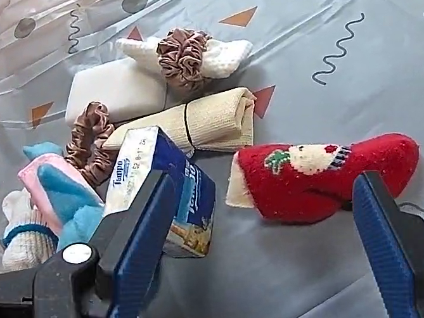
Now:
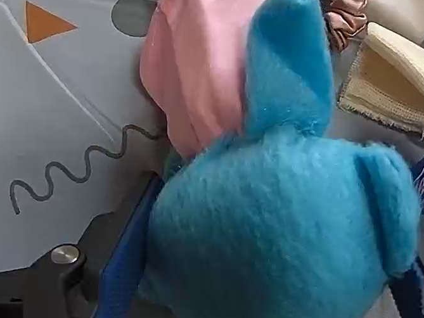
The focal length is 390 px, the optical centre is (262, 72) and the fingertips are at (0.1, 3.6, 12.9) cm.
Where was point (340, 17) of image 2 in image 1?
[99, 139]
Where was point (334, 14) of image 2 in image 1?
[97, 139]
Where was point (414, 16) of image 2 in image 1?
[144, 97]
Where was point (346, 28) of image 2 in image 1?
[101, 146]
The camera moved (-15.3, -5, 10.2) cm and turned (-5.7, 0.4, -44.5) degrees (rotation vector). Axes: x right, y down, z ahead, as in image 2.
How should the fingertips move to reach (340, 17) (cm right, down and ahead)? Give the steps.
In image 1: (99, 139)
Lens distortion: too large to triangulate
Estimated depth ≈ 17.0 cm
Right of the camera = (x - centre x) × depth / focal length = (340 - 262) × 17.0 / 390 = 3.4 cm
Down from the camera = (y - centre y) × depth / focal length = (17 - 72) × 17.0 / 390 = -2.4 cm
From the fingertips = (right, down, depth) - fingertips = (3.4, -2.4, 17.0) - (0.1, 3.6, 12.9) = (3.3, -6.0, 4.1) cm
Between the fingers? no
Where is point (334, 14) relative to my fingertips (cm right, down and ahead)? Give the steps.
In image 1: (97, 139)
Lens distortion: too large to triangulate
Estimated depth ≈ 17.1 cm
Right of the camera = (x - centre x) × depth / focal length = (334 - 262) × 17.1 / 390 = 3.2 cm
Down from the camera = (y - centre y) × depth / focal length = (14 - 72) × 17.1 / 390 = -2.5 cm
From the fingertips = (right, down, depth) - fingertips = (3.2, -2.5, 17.1) - (0.1, 3.6, 12.9) = (3.1, -6.1, 4.2) cm
Between the fingers? no
